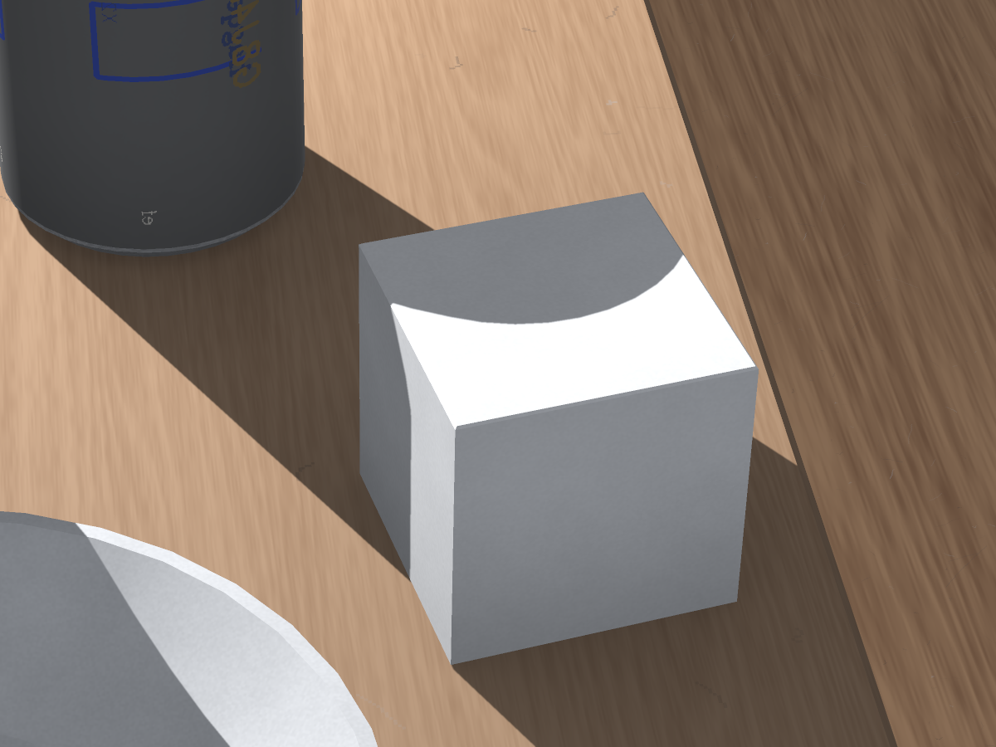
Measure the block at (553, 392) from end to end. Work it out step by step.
Actual size ≈ 7.9 cm
Edges: (521, 214), (597, 632)
Size in pixels = √((597 - 521)² + (632 - 214)²) = 425 px
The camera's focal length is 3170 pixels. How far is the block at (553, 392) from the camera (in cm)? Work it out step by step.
Distance = focal length × actual size / size in pixels = 3170 × 7.9 / 425 = 58.9 cm
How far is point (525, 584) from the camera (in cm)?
57.2
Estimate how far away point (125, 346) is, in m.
0.650
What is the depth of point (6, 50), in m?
0.653
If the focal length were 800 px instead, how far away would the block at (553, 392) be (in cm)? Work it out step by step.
Distance = focal length × actual size / size in pixels = 800 × 7.9 / 425 = 14.9 cm
